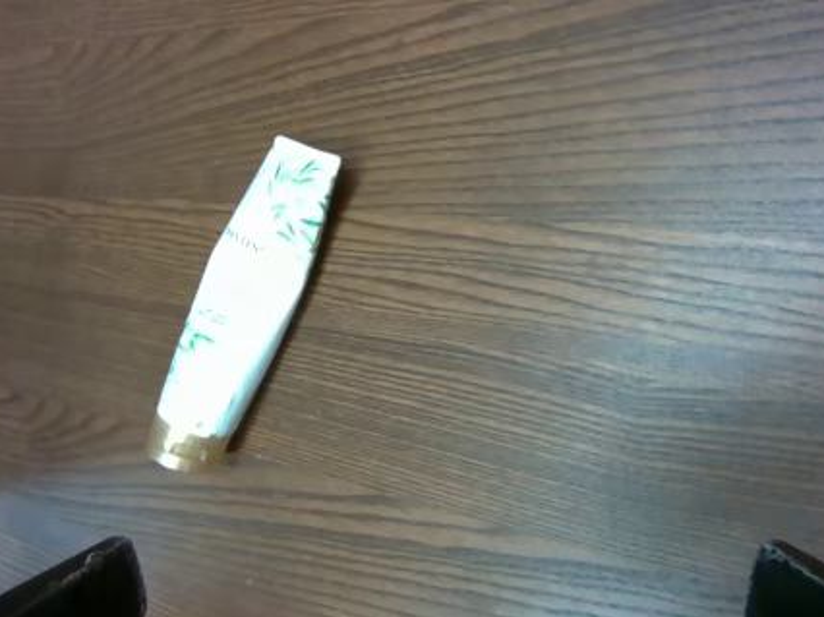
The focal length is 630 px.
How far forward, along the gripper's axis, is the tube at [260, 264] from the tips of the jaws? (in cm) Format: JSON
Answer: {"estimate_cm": 28.5}
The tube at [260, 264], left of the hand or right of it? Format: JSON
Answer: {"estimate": "left"}
